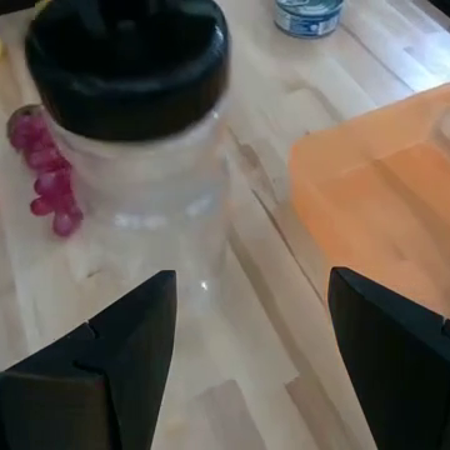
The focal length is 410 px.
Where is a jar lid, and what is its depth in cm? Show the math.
Pixel: (129, 58)
Opposite edges: (30, 70), (228, 70)
Apparent size = 228 - 30 = 198 px
Physical size ~ 5.8 cm
Depth = focal length * physical size / apparent size = 410 * 5.8 / 198 = 12.0 cm
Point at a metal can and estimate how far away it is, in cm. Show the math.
Pixel: (306, 18)
Opposite edges: (275, 19), (338, 19)
Apparent size = 338 - 275 = 63 px
Physical size ~ 7.6 cm
Depth = focal length * physical size / apparent size = 410 * 7.6 / 63 = 49.5 cm
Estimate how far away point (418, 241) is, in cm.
35.3
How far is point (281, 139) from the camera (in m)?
0.418
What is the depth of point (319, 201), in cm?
31.9
